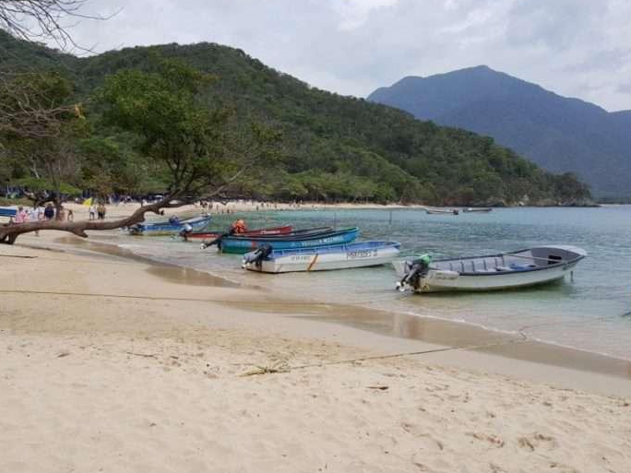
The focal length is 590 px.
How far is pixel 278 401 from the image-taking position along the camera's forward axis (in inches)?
201

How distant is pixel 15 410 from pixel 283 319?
666cm

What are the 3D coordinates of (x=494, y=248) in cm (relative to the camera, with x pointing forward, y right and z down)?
(3263, 984, 66)

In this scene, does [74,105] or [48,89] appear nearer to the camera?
[74,105]

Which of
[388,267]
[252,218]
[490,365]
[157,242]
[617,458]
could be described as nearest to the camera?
[617,458]

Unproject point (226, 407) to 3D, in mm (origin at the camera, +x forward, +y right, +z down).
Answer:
(4802, -713, 1374)

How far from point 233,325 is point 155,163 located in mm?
18237

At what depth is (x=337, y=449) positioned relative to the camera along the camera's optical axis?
4164mm

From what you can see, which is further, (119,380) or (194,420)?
(119,380)

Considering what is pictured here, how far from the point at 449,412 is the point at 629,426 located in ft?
5.33

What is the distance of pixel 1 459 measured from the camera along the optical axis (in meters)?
3.60

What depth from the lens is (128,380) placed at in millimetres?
5340

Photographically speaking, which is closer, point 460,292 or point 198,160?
point 460,292

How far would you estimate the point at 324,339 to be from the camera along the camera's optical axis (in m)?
8.96

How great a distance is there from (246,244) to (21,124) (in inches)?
695

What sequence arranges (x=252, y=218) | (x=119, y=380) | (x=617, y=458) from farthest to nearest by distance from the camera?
(x=252, y=218), (x=119, y=380), (x=617, y=458)

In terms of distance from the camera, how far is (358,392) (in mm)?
5566

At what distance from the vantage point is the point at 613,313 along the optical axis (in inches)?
532

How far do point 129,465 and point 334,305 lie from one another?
9928 mm

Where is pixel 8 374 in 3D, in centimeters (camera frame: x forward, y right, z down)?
(519, -264, 119)

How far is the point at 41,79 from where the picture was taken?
691 cm

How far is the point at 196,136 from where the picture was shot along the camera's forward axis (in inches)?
854

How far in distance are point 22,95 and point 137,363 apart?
3119 millimetres
